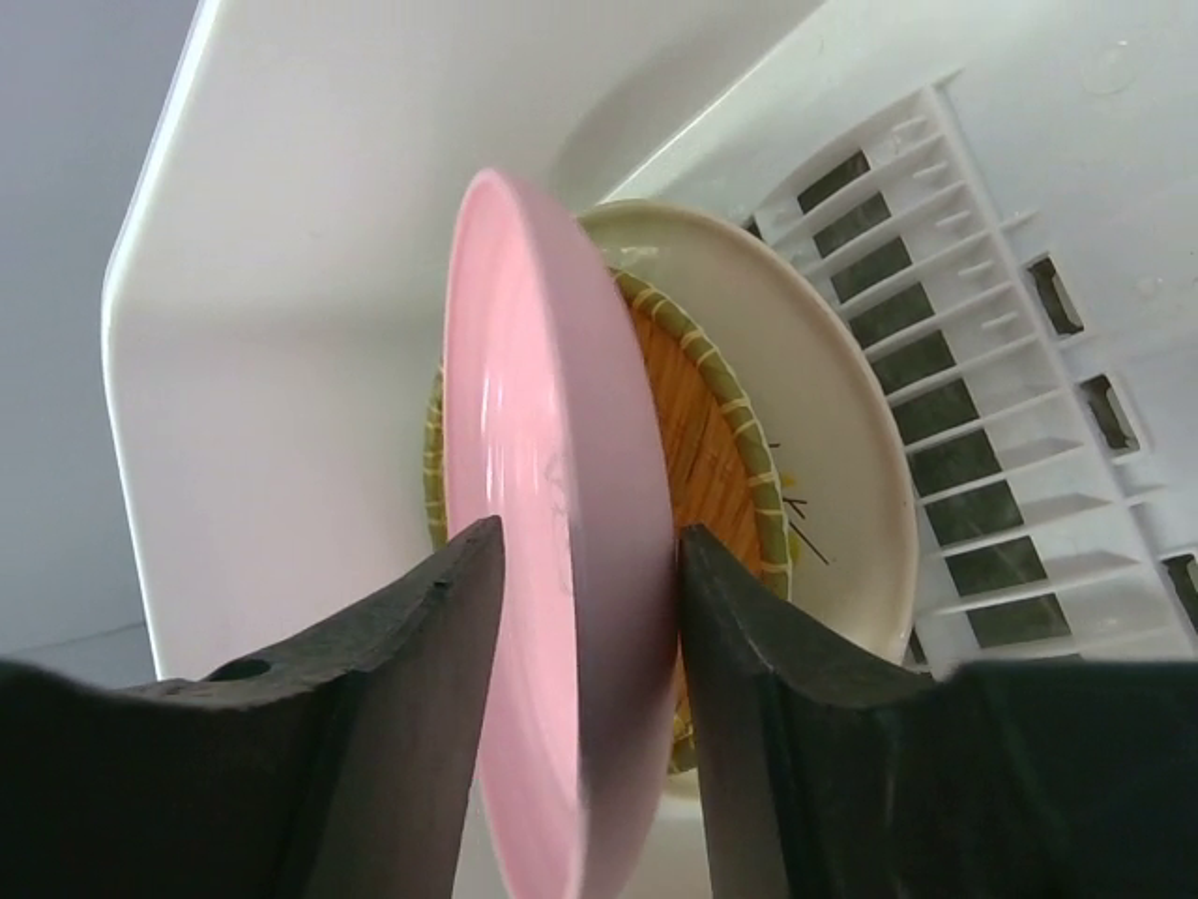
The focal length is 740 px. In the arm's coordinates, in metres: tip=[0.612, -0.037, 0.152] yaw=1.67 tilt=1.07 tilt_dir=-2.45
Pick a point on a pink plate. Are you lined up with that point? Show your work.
Pink plate: at (601, 472)
Where the gripper would land if it went straight down: (770, 505)
Gap right in the image ≈ 0.022 m, after correcting for the viewing angle (in raw pixels, the point is left of the landing spot)
Gap up in the image ≈ 0.016 m
Image right, in the arm's axes = (cos(yaw), sin(yaw)) = (cos(1.67), sin(1.67)) = (-0.099, 0.995)
Image up, in the arm's axes = (-sin(yaw), cos(yaw)) = (-0.995, -0.099)
Move = gap right × image right + gap up × image up = 0.022 × (-0.099, 0.995) + 0.016 × (-0.995, -0.099) = (-0.018, 0.020) m
Goal = tip + move = (0.612, -0.037) + (-0.018, 0.020) = (0.594, -0.017) m
Length of the move = √((-0.018)² + 0.020²) = 0.027 m
Lined up (within 0.02 m)? 0.027 ≥ 0.02, so no
